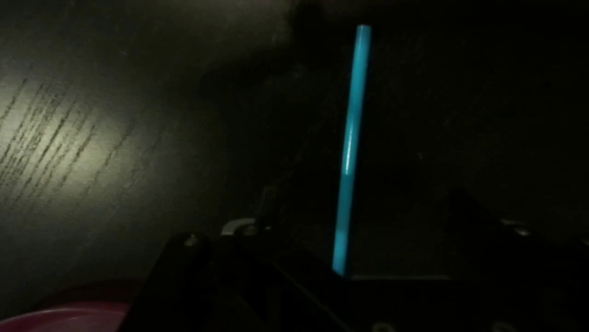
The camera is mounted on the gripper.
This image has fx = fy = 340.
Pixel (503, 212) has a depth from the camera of 19 cm.
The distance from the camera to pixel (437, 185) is 18 cm.
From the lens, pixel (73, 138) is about 17 cm away.
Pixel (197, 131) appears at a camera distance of 17 cm.
